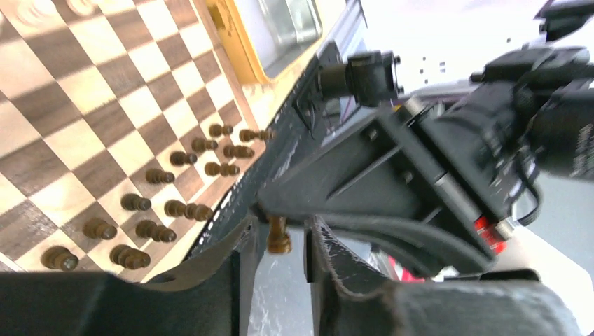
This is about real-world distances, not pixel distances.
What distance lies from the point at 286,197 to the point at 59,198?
18.2 cm

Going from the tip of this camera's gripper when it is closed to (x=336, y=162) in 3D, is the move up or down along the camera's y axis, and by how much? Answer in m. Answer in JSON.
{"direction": "up", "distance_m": 0.030}

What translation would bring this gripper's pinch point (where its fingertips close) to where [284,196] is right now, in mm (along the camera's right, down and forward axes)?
(-1, -12, 2)

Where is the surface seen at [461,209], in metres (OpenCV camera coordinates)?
(0.082, 0.020, 0.153)

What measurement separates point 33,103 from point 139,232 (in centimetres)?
12.3

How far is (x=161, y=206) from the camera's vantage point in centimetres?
28.6

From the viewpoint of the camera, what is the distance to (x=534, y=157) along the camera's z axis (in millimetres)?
187

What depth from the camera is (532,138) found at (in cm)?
18.6

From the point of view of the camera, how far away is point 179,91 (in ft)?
0.978

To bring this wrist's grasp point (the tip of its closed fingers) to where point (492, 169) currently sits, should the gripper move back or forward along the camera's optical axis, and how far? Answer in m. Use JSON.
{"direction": "forward", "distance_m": 0.036}

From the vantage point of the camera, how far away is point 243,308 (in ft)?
0.352

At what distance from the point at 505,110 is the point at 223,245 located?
0.201 meters

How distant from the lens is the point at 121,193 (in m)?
0.255

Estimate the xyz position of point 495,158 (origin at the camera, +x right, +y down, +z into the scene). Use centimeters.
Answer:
(12.0, -0.8, 18.5)

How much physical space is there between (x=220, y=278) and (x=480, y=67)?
1.585 ft

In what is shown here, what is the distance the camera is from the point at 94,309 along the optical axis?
35 millimetres

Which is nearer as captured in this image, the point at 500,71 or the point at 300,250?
the point at 500,71

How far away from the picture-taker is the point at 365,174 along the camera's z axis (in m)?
0.158

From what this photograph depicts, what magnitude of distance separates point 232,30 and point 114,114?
16.3cm

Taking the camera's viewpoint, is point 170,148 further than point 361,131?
Yes

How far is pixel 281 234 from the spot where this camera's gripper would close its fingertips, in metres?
0.014

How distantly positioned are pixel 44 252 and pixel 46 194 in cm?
4.1

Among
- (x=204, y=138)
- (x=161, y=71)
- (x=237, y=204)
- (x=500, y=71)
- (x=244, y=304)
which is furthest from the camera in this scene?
(x=237, y=204)

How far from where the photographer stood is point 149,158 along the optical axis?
0.901ft

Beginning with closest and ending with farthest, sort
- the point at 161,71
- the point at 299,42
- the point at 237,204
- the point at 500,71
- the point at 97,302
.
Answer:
the point at 97,302 < the point at 500,71 < the point at 161,71 < the point at 237,204 < the point at 299,42

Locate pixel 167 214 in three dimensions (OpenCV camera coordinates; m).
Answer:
(-0.129, 0.042, 0.290)

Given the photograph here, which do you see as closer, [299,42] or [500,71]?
[500,71]
